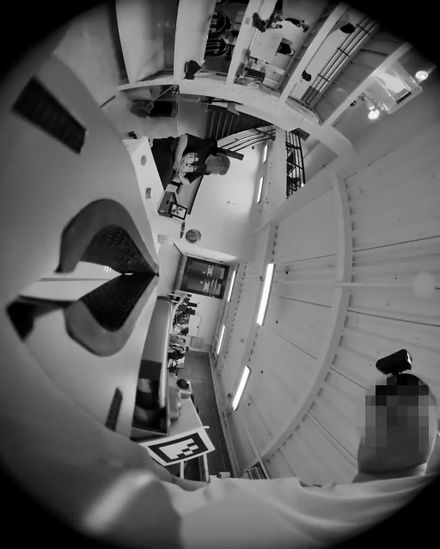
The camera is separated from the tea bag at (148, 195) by 0.7 metres.
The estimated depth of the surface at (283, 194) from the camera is 3.3 metres.
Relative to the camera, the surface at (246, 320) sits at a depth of 3.9 metres.
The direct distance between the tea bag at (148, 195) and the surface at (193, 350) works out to 5.5 metres.
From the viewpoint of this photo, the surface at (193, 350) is 4.8 metres away.
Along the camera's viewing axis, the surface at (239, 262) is 4.8 metres out.
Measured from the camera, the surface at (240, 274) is 5.0 metres away.
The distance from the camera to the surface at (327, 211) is 1.6 metres.
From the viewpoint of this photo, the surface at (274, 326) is 2.5 metres away.
